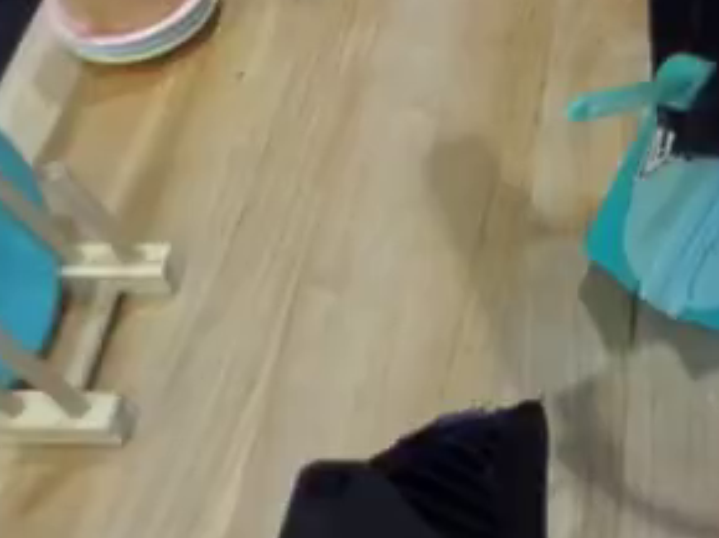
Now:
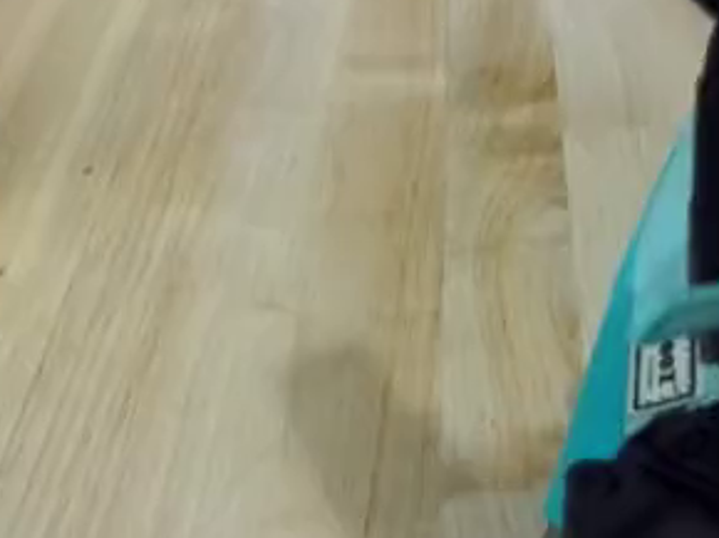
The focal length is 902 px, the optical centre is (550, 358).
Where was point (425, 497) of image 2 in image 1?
[515, 238]
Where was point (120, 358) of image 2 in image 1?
[319, 137]
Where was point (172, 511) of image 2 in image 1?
[351, 238]
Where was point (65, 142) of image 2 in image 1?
out of view
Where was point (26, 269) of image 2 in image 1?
[256, 73]
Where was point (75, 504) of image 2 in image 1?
[292, 230]
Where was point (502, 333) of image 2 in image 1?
[583, 129]
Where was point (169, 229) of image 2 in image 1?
[352, 45]
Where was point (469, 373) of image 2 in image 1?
[556, 157]
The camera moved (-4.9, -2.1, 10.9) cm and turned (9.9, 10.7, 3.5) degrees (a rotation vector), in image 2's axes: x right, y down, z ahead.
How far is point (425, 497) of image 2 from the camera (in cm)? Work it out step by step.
Match in image 1: (515, 238)
Lens distortion: small
Corrected for the turn = (515, 238) rotated by (-9.9, -10.7, -3.5) degrees = (341, 402)
Shift in y = 402 - 497 = -95 px
Pixels from centre = 402 - 358 = 44 px
Depth = (focal length * move down - pixels from centre * move ahead) / shift = (902 * (-2.1) - 44 * 10.9) / (-95) = (-1894.2 - 479.6) / (-95) = -2373.8 / (-95) = 25.0 cm
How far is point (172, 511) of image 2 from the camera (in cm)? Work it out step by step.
Match in image 1: (351, 238)
Lens distortion: small
Corrected for the turn = (351, 238) rotated by (-9.9, -10.7, -3.5) degrees = (164, 411)
Shift in y = 411 - 511 = -100 px
Pixels from centre = 411 - 358 = 53 px
Depth = (focal length * move down - pixels from centre * move ahead) / shift = (902 * (-2.1) - 53 * 10.9) / (-100) = (-1894.2 - 577.7) / (-100) = -2471.9 / (-100) = 24.7 cm
